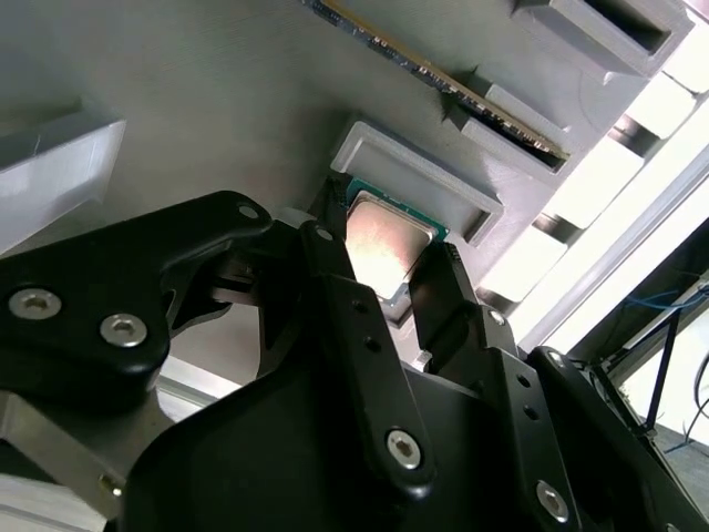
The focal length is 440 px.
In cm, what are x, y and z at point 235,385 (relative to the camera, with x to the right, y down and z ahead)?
(-5.8, 6.0, 21.4)

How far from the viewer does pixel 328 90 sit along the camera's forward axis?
0.141 meters

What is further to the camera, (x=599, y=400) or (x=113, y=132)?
(x=113, y=132)

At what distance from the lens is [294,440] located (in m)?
0.066

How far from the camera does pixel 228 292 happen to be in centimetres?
11.3

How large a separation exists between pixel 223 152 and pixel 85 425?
108 mm

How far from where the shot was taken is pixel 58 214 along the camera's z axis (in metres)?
0.139

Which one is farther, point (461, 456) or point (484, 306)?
point (484, 306)

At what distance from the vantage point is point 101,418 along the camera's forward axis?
0.065m

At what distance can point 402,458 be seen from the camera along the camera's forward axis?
0.209 feet

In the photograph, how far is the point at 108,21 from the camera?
133mm

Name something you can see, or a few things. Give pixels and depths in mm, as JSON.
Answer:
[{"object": "cpu", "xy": [384, 235], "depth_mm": 153}, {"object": "memory stick", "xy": [443, 79], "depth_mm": 113}]

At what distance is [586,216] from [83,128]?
177 millimetres

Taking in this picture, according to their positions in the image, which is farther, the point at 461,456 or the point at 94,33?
the point at 94,33

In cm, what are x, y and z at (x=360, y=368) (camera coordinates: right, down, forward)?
(0.1, 1.8, 7.5)

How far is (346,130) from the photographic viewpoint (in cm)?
14.2

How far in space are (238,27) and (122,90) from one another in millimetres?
45

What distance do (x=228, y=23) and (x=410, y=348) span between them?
0.460 ft
